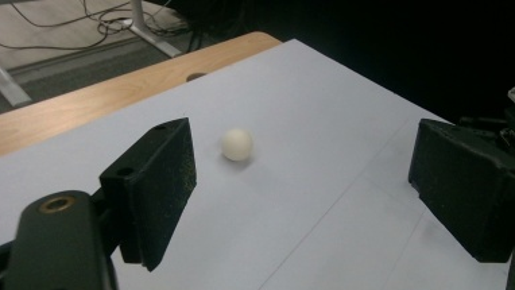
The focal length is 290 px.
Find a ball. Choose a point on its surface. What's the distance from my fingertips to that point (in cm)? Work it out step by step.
Where the fingertips would meet: at (297, 149), depth ≈ 10.8 cm
Ball: at (237, 145), depth ≈ 34.8 cm
Forward = object depth − fingertip depth = 34.8 − 10.8 = 24.0 cm
Right of the fingertips ≈ -6.0 cm
Down from the fingertips ≈ -1.6 cm
Distance = √(forward² + right² + down²) = √(24.0² + (-6.0)² + (-1.6)²) = 24.8 cm
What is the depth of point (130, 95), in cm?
45.7
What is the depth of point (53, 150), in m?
0.333
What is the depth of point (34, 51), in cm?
158.6
